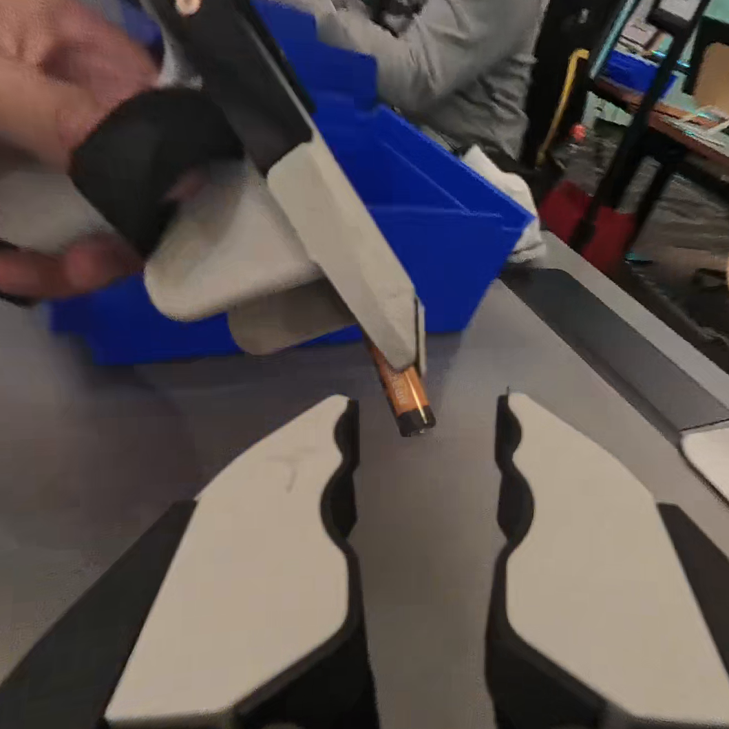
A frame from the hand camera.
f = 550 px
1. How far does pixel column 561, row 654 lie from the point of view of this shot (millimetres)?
61 millimetres
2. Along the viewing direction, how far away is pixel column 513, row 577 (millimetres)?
73 millimetres
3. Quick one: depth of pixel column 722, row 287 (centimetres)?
268 centimetres
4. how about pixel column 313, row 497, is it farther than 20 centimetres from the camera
No
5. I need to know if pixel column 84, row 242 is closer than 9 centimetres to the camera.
No
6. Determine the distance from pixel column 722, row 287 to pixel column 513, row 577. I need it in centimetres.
319 centimetres
